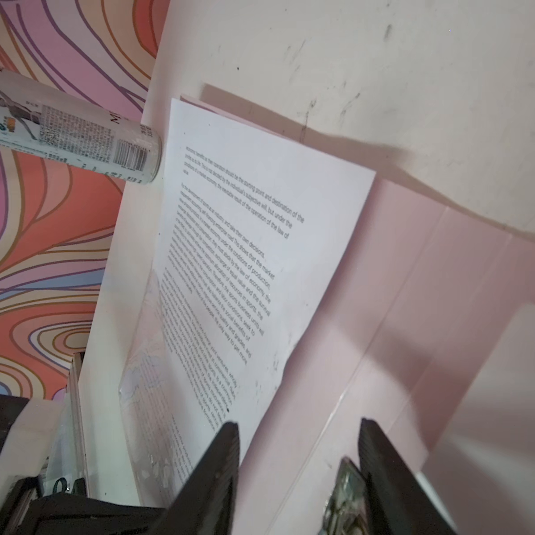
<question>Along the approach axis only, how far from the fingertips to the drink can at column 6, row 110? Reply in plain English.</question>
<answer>The forward distance from the fingertips along the approach axis to the drink can at column 6, row 110 is 19.8 centimetres.</answer>
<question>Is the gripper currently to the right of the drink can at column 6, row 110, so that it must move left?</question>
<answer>Yes.</answer>
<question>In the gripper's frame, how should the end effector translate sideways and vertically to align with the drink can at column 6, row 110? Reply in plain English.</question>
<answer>To center the drink can at column 6, row 110 on the tool axis, the gripper moves 21.8 centimetres to the left and 8.5 centimetres up.</answer>
